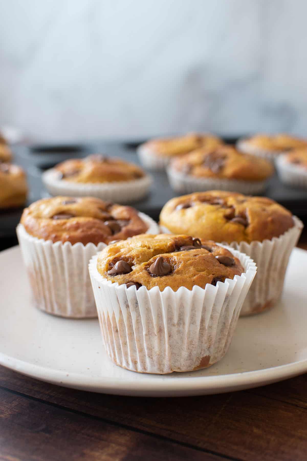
Operator: Could you estimate how far the grease-stained paper liner @ <169, 321> is from the camera?
Robot: 12.8in
Operator: From the camera's point of view, is the spot at pixel <22, 313> more than 10in away?
Robot: Yes
Operator: How far away from the viewer does the cracked muffin crust @ <167, 262> sit?
Robot: 13.1in
Operator: Estimate the distance from the camera to the spot at pixel <245, 340>.
Robot: 14.1in
Operator: Looking at this photo, what's the depth of the spot at pixel <61, 325>?
Robot: 14.9in
Operator: So how far away from us is the spot at pixel <103, 261> in this picture?
Robot: 13.5in
Operator: What's the length of the vector from the spot at pixel <103, 261> to the grease-stained paper liner @ <169, 321>?
Robot: 1.6in
